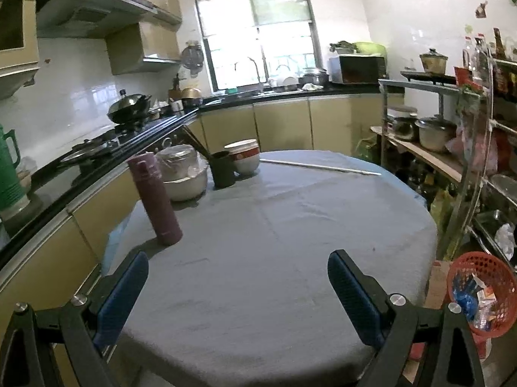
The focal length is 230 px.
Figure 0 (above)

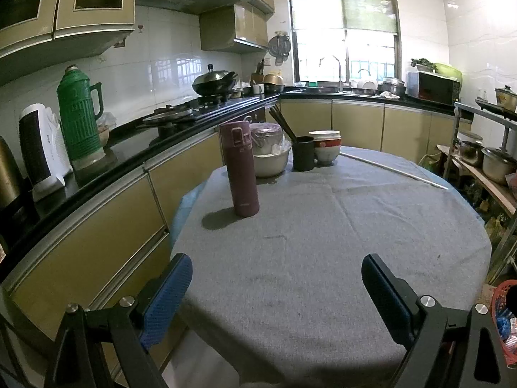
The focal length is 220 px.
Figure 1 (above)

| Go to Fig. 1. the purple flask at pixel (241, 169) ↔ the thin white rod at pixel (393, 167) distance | 57cm |
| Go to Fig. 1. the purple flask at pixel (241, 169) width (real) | 6cm |
